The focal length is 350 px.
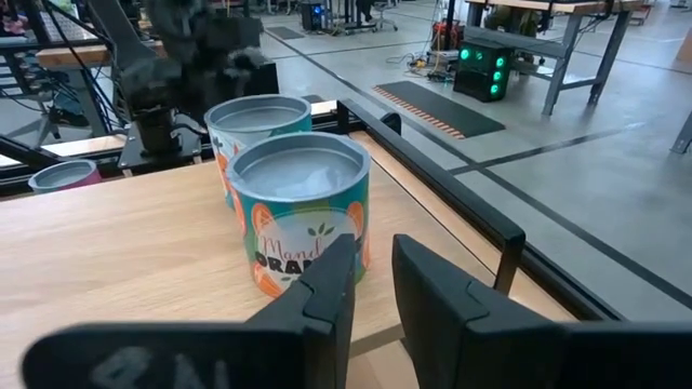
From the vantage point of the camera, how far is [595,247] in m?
1.72

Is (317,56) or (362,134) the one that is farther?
(317,56)

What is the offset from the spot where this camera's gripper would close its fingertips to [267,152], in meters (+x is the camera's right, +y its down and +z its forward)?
(-0.044, -0.037, 0.049)

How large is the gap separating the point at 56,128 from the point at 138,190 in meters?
3.04

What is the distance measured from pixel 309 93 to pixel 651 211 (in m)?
2.91

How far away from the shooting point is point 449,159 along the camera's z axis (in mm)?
2487

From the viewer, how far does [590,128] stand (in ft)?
9.39

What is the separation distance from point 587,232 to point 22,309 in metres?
2.18

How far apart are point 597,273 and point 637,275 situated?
0.17m

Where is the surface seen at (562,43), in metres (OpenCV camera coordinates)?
(1.810, -1.237, 2.890)

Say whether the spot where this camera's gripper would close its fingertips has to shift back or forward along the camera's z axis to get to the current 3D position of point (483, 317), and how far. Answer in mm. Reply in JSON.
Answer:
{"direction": "back", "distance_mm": 49}

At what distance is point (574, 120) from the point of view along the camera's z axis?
299.2cm

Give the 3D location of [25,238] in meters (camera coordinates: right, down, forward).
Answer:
(-0.190, 0.027, 0.210)

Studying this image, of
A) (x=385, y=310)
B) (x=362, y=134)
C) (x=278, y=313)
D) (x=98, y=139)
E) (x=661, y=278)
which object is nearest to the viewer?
(x=278, y=313)

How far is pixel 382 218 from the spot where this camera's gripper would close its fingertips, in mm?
108

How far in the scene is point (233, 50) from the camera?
0.40 metres

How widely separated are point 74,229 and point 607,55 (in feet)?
13.75

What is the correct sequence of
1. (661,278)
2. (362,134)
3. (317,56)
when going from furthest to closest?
1. (317,56)
2. (661,278)
3. (362,134)

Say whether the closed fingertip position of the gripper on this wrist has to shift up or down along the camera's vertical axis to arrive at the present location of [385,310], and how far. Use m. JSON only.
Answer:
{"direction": "down", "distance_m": 0.034}

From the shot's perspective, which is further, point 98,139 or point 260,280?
point 98,139

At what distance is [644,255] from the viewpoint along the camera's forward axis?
166.9cm

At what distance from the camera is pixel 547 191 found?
213.0cm

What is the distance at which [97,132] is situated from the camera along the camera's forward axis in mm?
1661

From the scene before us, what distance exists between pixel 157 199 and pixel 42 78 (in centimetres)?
184.8

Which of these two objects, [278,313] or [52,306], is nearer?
[278,313]

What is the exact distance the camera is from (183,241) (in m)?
0.20

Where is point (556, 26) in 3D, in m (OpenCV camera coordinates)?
(2.010, -1.578, 3.306)
